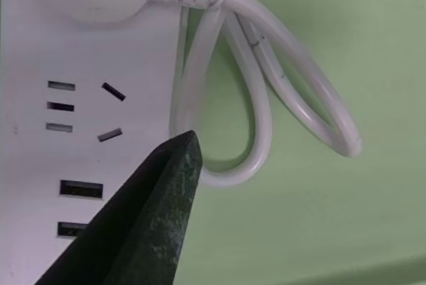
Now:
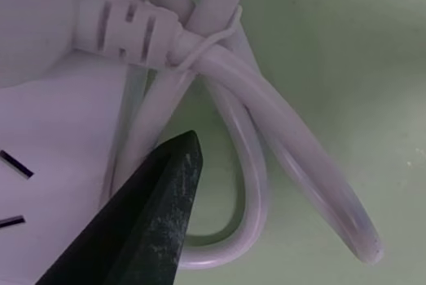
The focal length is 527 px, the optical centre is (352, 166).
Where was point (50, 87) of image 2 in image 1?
[131, 34]
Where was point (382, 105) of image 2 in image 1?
[346, 38]
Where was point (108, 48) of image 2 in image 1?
out of view
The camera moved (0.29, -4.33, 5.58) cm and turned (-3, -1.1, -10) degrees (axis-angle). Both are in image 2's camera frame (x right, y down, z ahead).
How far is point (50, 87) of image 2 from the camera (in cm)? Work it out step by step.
Match in image 1: (131, 34)
Lens distortion: small
Corrected for the turn = (131, 34) rotated by (3, 1.1, 10) degrees = (168, -31)
Shift in x = 168 - 50 = 118 px
Pixels from centre = 168 - 352 = -184 px
Depth = (focal length * move right - pixels from centre * move ahead) / shift = (527 * 0.29 - (-184) * 5.58) / 118 = (152.83 - (-1026.72)) / 118 = 1179.55 / 118 = 10.0 cm
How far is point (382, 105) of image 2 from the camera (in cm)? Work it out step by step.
Match in image 1: (346, 38)
Lens distortion: small
Corrected for the turn = (346, 38) rotated by (3, 1.1, 10) degrees = (381, 10)
Shift in y = 10 - 105 = -95 px
Pixels from centre = 10 - 166 = -156 px
Depth = (focal length * move down - pixels from centre * move ahead) / shift = (527 * (-4.33) - (-156) * 5.58) / (-95) = (-2281.91 - (-870.48)) / (-95) = -1411.43 / (-95) = 14.9 cm
